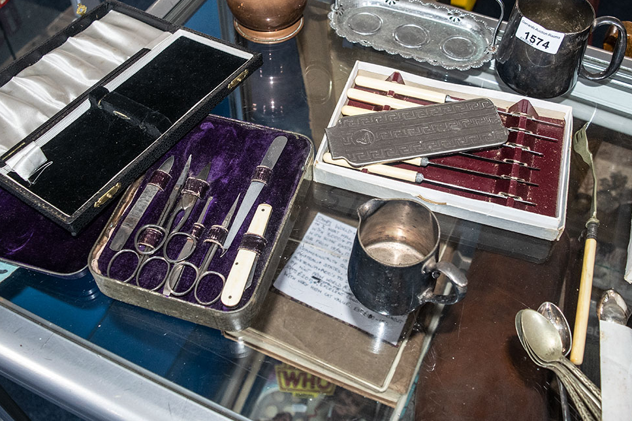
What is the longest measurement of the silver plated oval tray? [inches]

It's 6.5 inches long.

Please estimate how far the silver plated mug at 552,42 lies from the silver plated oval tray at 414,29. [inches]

~6.3 inches

